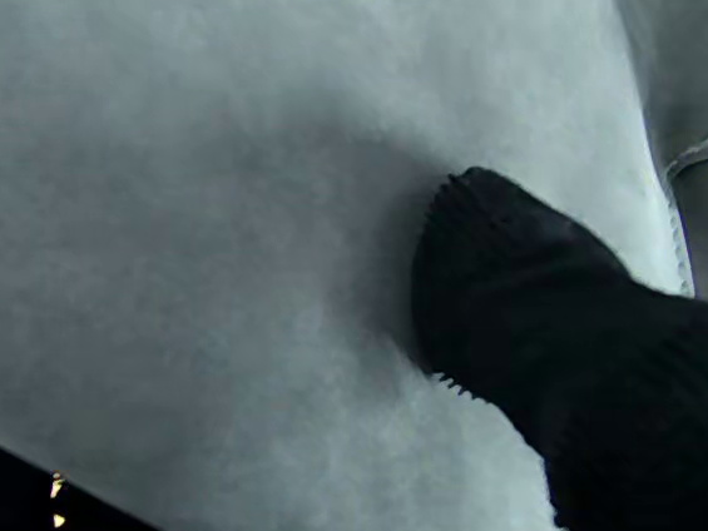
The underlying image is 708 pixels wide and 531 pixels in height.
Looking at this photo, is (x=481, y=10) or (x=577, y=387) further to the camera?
(x=481, y=10)

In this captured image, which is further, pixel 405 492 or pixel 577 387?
pixel 405 492

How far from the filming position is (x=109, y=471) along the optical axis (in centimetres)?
7.9

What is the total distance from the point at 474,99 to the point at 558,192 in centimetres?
2.9

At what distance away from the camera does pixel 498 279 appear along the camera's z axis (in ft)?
0.286

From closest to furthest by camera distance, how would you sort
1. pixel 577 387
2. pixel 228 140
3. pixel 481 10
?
pixel 577 387 → pixel 228 140 → pixel 481 10

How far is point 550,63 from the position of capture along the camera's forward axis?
141 mm

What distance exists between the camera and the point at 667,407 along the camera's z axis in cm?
6.2

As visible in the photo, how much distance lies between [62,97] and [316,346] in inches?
1.79

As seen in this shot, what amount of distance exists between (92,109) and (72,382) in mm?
32

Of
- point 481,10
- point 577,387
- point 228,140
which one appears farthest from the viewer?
point 481,10

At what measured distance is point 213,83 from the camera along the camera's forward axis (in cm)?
8.8

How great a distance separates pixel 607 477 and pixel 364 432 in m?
0.042

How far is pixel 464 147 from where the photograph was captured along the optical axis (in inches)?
4.77

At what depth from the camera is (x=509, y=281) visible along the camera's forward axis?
8.6cm

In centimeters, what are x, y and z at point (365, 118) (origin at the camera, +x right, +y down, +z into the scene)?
(0.1, -2.1, 10.5)

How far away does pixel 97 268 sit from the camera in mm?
78

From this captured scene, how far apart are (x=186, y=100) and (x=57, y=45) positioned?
0.054 feet

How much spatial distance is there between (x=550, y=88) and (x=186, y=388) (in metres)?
0.095

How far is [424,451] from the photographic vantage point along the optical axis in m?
0.106

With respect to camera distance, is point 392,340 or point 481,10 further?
point 481,10

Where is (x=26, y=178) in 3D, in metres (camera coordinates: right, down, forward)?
(-0.036, -0.010, 0.073)

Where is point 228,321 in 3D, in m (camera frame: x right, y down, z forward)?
(-0.016, 0.007, 0.088)
